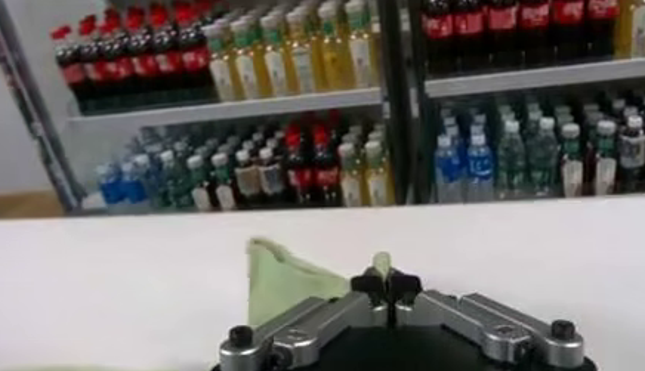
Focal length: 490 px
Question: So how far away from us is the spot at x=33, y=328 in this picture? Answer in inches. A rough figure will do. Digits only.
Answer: 17

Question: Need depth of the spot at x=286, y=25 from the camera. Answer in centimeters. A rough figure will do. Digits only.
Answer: 123

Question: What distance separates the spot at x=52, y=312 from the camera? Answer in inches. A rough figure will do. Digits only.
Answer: 18

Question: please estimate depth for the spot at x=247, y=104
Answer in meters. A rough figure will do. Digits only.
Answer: 1.27

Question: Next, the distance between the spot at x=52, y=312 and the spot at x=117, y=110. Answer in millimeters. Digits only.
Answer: 1048

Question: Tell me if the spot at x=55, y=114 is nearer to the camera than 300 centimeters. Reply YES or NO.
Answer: YES

